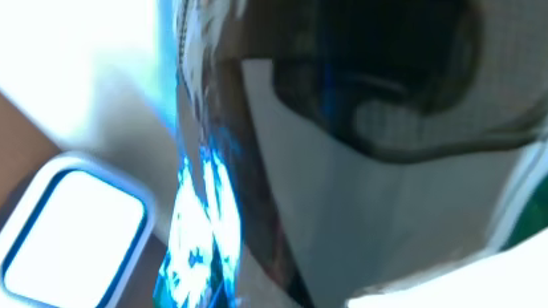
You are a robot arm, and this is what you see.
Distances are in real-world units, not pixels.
<question>Judging from the image, how far is the spot at pixel (x=128, y=142) from the spot at pixel (x=37, y=150)? Tell me briefly.</question>
<answer>Approximately 3.0 inches.</answer>
<question>Judging from the image, how far is the spot at pixel (x=55, y=251) from the spot at pixel (x=90, y=210)? Tell me briefly.</question>
<answer>Approximately 1.3 inches.</answer>
<question>Judging from the image, how far is the spot at pixel (x=124, y=248) from the spot at pixel (x=109, y=302)? Tell me briefly.</question>
<answer>Approximately 1.4 inches.</answer>
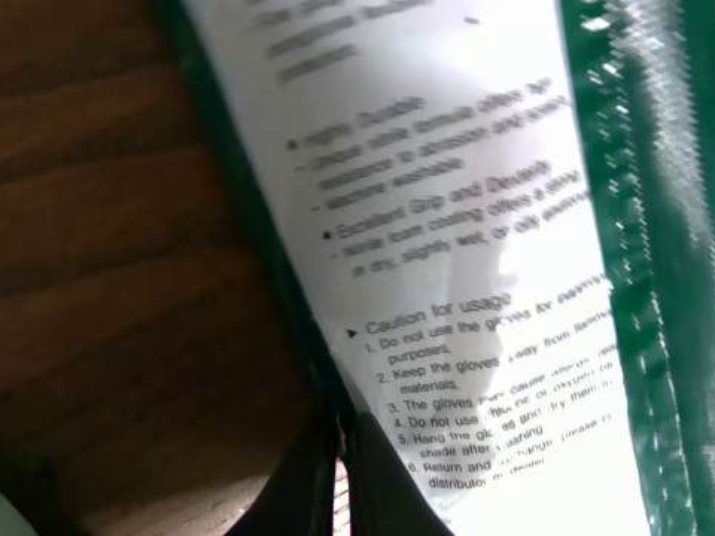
<question>Judging from the image, how far is the spot at pixel (x=233, y=267) from the spot at pixel (x=684, y=161)? Tell me briefly.</question>
<answer>Approximately 3.9 inches.</answer>
<question>Judging from the image, how far is the spot at pixel (x=653, y=453) from the spot at pixel (x=322, y=337)? Tell me briefly.</question>
<answer>Approximately 3.6 inches.</answer>
<question>Judging from the image, how far is the spot at pixel (x=192, y=506) from the spot at pixel (x=449, y=358)? Tell me briefly.</question>
<answer>Approximately 2.3 inches.</answer>
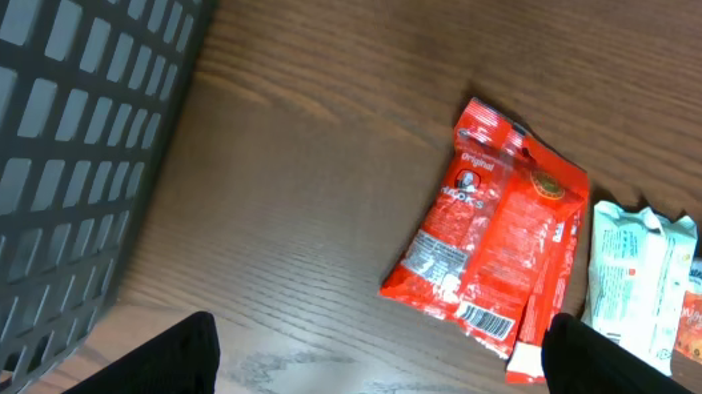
<question>Judging from the image, how far is the spot at pixel (x=634, y=137) from the spot at pixel (x=660, y=87)? Tell me briefly.</question>
<answer>Approximately 1.8 inches.</answer>
<question>Judging from the image, how far is the spot at pixel (x=596, y=33) from the spot at pixel (x=640, y=184)? Tell me briefly.</question>
<answer>Approximately 5.0 inches.</answer>
<question>Judging from the image, how far is the spot at pixel (x=362, y=366) from the spot at pixel (x=269, y=9)? Tell me briefly.</question>
<answer>Approximately 11.8 inches.</answer>
